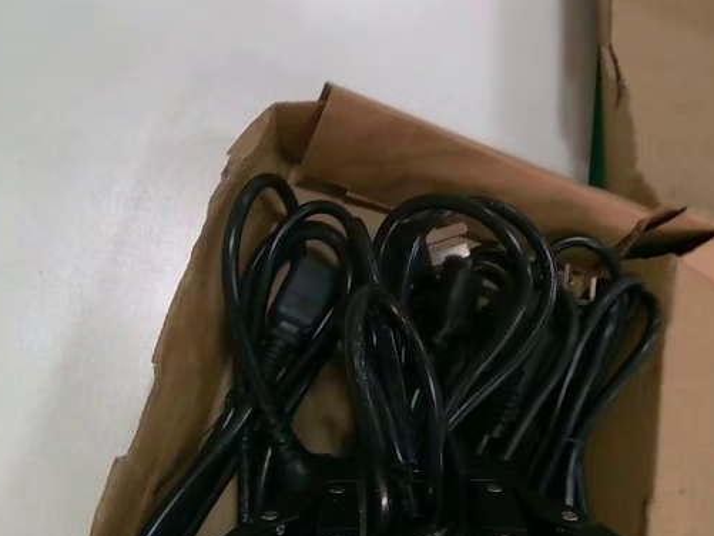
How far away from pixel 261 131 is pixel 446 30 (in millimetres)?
168

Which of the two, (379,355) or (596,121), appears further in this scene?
(596,121)

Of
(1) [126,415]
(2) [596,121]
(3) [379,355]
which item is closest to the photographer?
(3) [379,355]

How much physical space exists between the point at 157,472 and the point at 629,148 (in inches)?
10.44

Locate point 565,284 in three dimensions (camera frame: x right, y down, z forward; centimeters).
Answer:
(10.2, 0.8, 27.1)

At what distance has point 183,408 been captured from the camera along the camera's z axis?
209mm

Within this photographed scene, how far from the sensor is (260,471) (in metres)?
0.213

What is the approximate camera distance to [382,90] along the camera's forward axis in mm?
311

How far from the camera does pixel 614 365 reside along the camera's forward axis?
0.255 metres

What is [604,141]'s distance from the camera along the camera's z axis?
0.317 meters

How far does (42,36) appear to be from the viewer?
0.267m

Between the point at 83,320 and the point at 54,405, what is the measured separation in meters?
0.036

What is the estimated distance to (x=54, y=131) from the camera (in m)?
0.256

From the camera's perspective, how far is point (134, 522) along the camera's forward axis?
197 mm

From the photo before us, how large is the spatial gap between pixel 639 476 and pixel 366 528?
16.9 centimetres

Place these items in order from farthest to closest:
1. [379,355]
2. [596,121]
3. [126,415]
[596,121], [126,415], [379,355]

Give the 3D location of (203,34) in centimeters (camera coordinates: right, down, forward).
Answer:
(-8.1, -12.3, 29.1)

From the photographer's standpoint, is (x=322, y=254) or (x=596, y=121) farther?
(x=596, y=121)

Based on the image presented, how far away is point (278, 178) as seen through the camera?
0.770 feet

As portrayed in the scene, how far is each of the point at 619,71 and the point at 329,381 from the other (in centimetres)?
22.6

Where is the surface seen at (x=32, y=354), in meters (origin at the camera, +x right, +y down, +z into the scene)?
(-0.132, 0.035, 0.230)

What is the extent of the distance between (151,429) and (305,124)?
136mm
